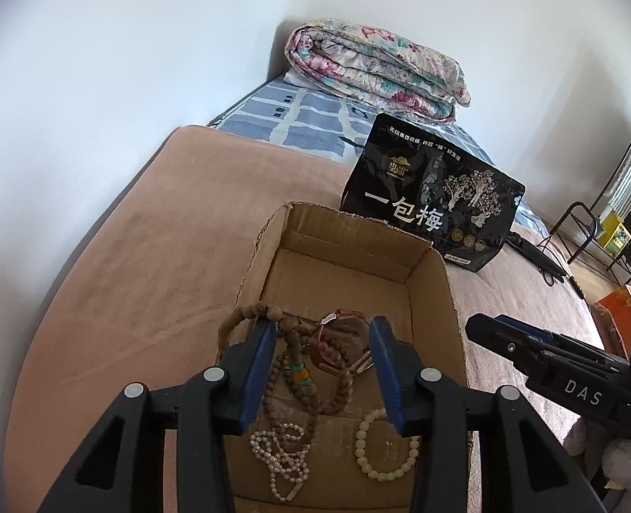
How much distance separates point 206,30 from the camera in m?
0.323

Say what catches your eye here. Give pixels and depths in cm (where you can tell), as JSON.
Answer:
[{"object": "open brown cardboard box", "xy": [427, 283], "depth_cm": 26.6}, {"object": "long brown wooden bead necklace", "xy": [295, 372]}, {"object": "pale cream bead bracelet", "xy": [384, 448]}, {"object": "small white pearl strand", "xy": [282, 456]}, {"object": "brown-strapped wristwatch", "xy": [342, 328], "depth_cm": 23.3}]

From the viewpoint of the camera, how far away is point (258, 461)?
0.148 meters

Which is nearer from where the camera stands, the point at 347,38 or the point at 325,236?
the point at 325,236

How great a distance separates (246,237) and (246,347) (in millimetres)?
219

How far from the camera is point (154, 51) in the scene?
0.762ft

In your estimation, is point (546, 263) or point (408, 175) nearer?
point (408, 175)

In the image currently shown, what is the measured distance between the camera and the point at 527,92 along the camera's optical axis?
1071 millimetres

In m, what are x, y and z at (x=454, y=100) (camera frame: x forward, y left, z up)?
(0.859, -0.546, 0.614)

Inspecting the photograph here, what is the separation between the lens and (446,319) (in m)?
0.221

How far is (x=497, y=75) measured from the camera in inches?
41.80

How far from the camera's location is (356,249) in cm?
28.8

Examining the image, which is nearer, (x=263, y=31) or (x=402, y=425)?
(x=402, y=425)

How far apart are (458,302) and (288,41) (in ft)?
3.085

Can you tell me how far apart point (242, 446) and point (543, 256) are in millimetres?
624

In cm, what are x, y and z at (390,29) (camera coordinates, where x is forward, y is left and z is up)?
(100.9, -37.8, 115.6)

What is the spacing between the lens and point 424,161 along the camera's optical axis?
298 millimetres

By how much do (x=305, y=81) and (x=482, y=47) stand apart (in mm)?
1080
